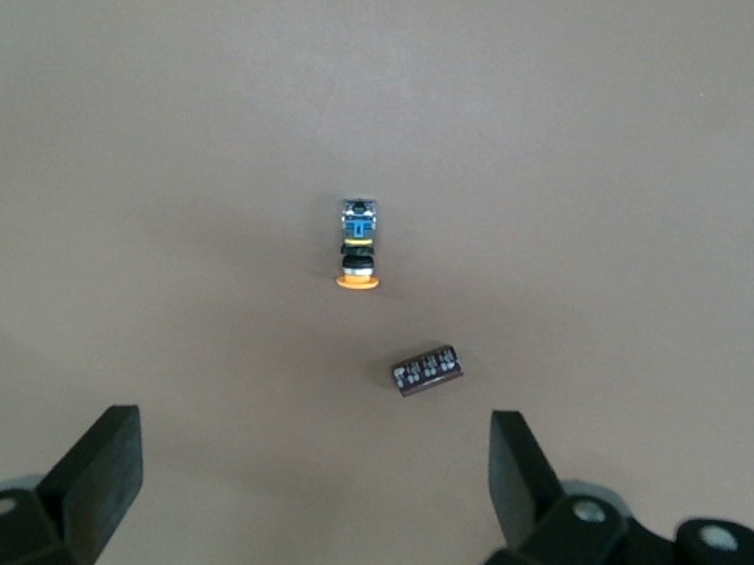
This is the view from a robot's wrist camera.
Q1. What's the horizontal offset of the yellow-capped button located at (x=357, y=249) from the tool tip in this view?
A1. 0.012 m right

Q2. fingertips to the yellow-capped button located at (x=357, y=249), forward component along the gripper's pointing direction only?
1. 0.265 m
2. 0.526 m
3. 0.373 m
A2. 3. 0.373 m

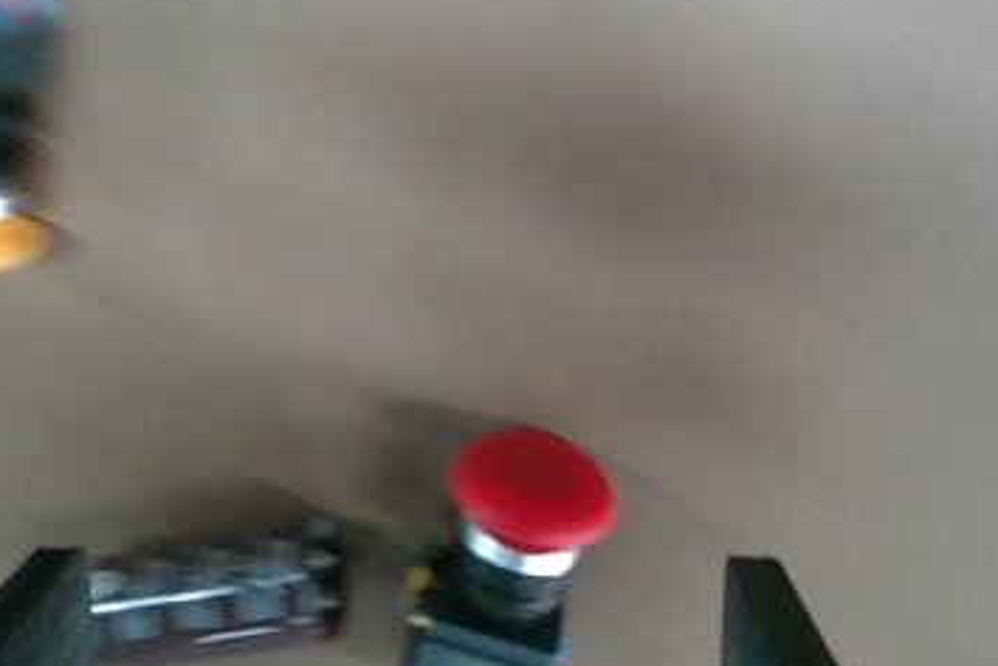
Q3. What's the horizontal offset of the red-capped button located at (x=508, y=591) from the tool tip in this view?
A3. 0.016 m right

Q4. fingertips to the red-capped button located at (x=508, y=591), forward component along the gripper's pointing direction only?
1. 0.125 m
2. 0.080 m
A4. 2. 0.080 m

